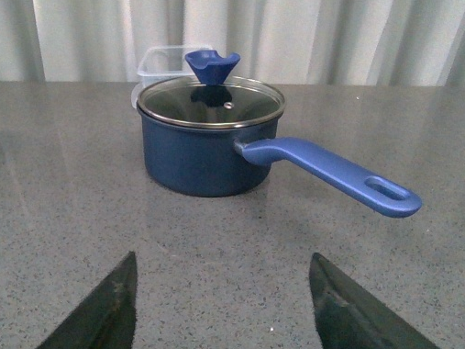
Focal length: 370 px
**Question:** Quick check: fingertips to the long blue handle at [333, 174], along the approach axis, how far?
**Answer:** 15.7 cm.

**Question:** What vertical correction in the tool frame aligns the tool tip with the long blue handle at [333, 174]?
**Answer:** Down 6.0 cm.

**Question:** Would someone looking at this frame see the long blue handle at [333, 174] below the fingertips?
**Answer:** No.

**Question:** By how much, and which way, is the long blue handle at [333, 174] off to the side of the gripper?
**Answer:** Right 9.9 cm.

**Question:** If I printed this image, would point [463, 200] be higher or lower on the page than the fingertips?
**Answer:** Higher.

